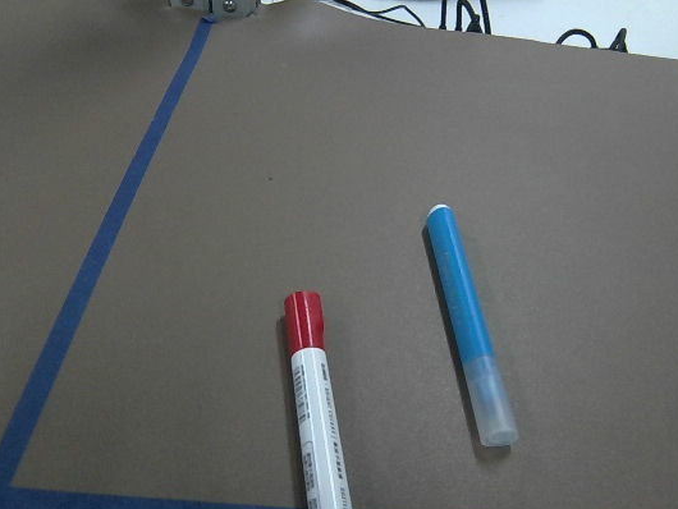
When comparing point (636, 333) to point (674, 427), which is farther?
point (636, 333)

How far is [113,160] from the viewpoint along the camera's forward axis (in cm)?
34.0

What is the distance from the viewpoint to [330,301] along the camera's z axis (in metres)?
0.286

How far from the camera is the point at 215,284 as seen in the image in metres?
0.287

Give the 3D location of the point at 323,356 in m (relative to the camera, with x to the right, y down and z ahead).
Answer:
(-0.007, 0.043, 0.251)

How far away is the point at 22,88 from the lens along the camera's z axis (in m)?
0.380

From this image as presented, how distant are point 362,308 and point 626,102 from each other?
0.293 m

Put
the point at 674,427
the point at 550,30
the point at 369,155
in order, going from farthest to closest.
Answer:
the point at 550,30 > the point at 369,155 > the point at 674,427

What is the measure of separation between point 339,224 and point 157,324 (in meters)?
0.108

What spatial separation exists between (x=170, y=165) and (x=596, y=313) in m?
0.244

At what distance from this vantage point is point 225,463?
0.229 meters

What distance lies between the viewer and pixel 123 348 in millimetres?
259

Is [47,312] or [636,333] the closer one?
[47,312]

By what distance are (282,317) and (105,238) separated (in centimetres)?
10.0

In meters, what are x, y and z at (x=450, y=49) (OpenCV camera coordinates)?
(0.089, -0.164, 0.467)

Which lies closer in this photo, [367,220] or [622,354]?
[622,354]

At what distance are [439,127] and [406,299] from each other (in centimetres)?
15.2

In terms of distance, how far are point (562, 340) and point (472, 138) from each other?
0.523 ft

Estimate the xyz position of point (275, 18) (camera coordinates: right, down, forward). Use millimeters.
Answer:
(-50, -188, 470)

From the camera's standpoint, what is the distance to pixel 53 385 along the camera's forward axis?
0.245m

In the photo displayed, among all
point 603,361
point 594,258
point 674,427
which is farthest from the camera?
point 594,258

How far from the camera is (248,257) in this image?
30.0 centimetres

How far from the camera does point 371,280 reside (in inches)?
11.67
